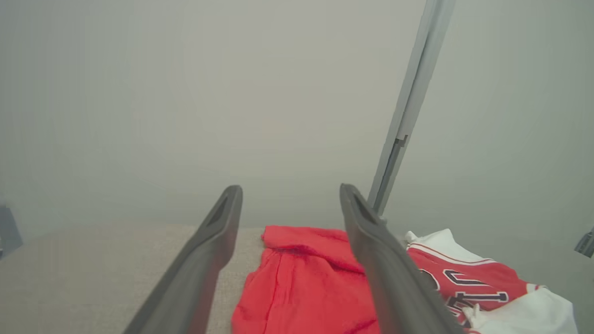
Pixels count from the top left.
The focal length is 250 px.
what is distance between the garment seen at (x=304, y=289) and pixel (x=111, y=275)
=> about 0.222 m
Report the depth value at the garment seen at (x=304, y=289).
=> about 0.290 m
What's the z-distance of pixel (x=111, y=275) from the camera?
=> about 0.279 m
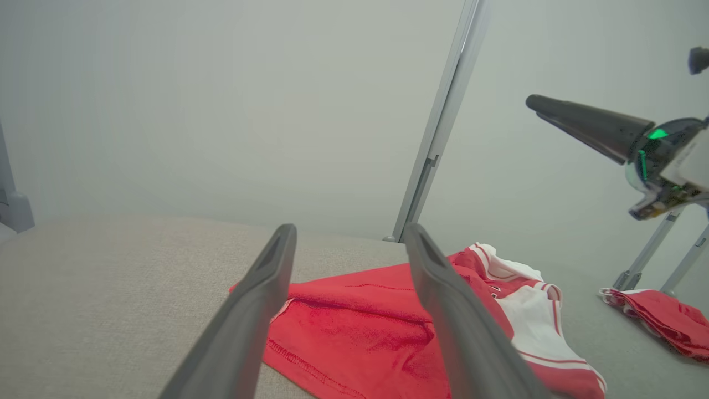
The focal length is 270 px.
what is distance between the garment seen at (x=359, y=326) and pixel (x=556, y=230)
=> about 0.906 m
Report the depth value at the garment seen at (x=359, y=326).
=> about 0.272 m
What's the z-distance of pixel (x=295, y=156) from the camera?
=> about 0.680 m
